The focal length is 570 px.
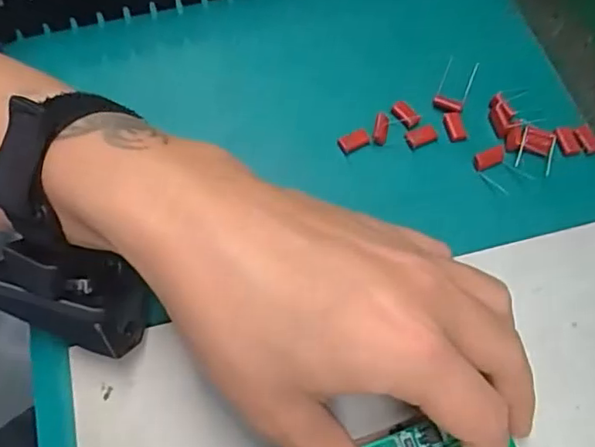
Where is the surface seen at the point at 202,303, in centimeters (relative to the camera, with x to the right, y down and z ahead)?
(-3.0, 2.5, 17.9)

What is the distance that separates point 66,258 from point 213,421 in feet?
0.299

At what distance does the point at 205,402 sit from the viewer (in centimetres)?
24.5

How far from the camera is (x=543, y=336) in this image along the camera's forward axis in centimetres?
26.4

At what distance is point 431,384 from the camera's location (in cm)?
17.9

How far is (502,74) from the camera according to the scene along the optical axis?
320mm

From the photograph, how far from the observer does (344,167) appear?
30.6 cm

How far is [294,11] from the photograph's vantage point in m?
0.353

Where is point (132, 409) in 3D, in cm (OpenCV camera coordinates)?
(-7.0, 7.9, 24.4)

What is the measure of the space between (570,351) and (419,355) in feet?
0.406

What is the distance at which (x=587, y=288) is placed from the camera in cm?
27.2

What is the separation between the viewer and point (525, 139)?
0.303 meters

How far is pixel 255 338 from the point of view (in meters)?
0.178

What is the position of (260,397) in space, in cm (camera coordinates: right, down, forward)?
(-1.2, 5.6, 18.5)

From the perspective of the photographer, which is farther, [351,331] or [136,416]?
[136,416]

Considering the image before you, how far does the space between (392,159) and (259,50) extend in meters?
0.110

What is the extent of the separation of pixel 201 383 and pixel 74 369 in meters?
0.056

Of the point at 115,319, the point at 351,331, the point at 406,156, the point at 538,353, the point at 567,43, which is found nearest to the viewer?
the point at 351,331

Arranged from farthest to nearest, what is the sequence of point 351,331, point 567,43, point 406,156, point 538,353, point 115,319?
point 567,43, point 406,156, point 538,353, point 115,319, point 351,331

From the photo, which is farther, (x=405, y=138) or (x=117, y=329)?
(x=405, y=138)

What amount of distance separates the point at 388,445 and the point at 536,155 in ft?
0.557

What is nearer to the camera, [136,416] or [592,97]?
[136,416]

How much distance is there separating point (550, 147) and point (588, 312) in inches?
3.50
